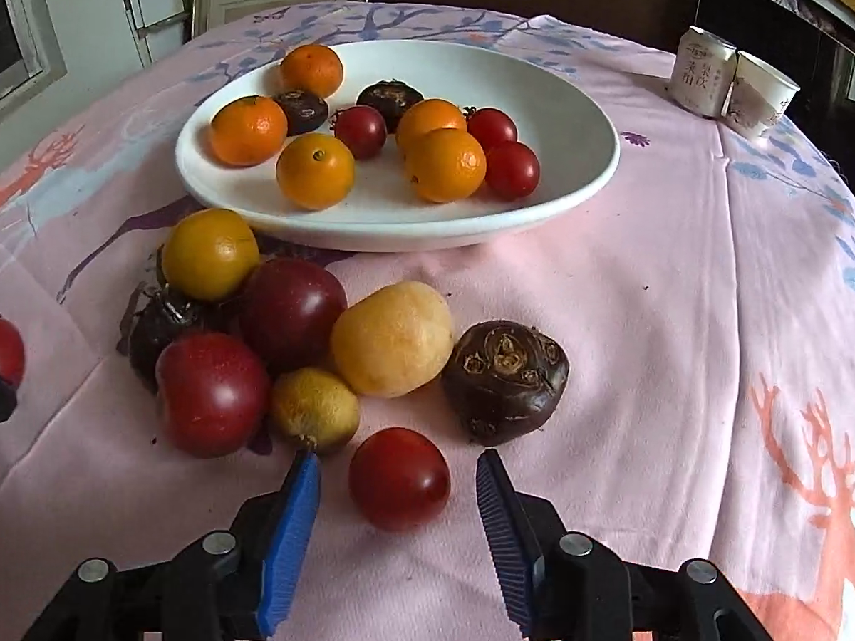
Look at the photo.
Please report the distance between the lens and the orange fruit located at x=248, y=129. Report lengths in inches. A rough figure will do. I'd say 8 inches.
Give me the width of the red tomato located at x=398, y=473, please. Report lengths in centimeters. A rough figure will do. Roughly 3 centimeters.
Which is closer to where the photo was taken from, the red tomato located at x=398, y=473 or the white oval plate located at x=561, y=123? Pretty sure it's the red tomato.
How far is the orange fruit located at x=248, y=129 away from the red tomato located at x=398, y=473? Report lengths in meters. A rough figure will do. I'd say 0.20 meters.
